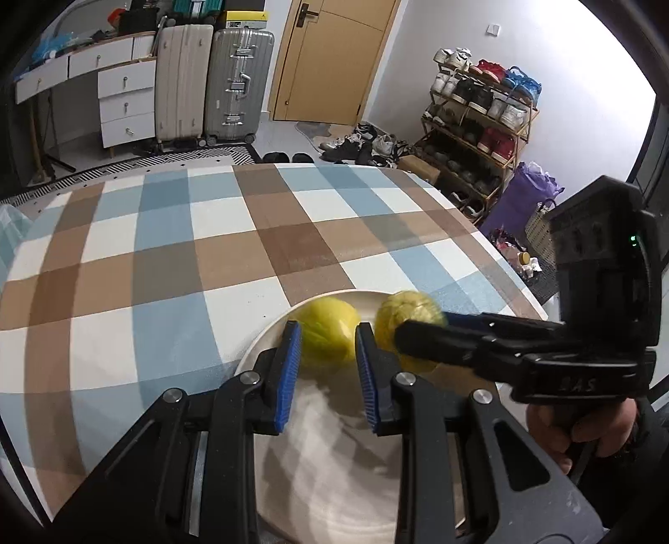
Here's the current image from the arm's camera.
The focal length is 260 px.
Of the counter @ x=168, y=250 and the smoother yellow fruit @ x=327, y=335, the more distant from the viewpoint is the counter.
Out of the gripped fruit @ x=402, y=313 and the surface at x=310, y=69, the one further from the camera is the surface at x=310, y=69.
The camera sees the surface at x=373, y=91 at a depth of 2185 millimeters.
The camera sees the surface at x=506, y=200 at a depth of 1150 millimeters.
